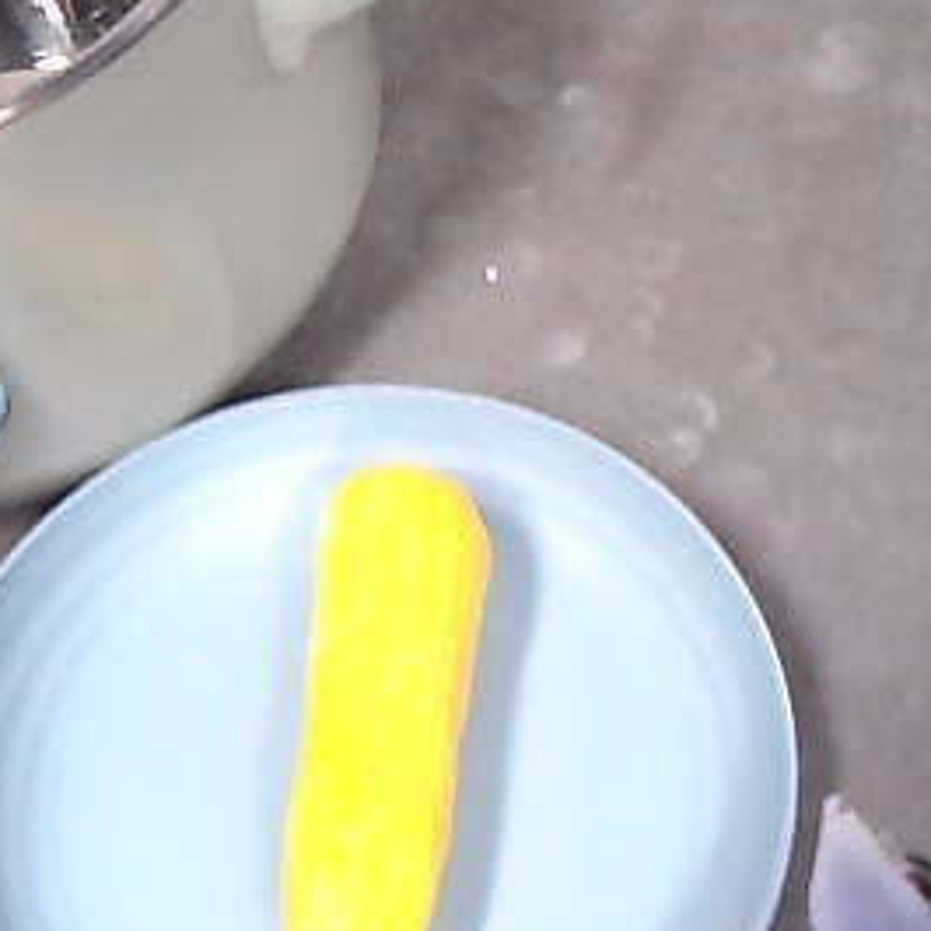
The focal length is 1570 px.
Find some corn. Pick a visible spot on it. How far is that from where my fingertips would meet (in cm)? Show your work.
Where the fingertips would meet: at (289, 879), depth ≈ 13.4 cm
Corn: at (386, 736), depth ≈ 33.8 cm
Forward = object depth − fingertip depth = 33.8 − 13.4 = 20.4 cm
Right of the fingertips ≈ 2.1 cm
Down from the fingertips ≈ 0.9 cm
Distance = √(forward² + right² + down²) = √(20.4² + 2.1² + 0.9²) = 20.5 cm
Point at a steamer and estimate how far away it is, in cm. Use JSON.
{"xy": [124, 232], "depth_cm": 35.4}
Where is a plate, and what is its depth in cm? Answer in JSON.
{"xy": [89, 792], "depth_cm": 38.2}
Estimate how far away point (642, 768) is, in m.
0.361
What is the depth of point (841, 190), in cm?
44.2
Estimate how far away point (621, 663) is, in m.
0.375
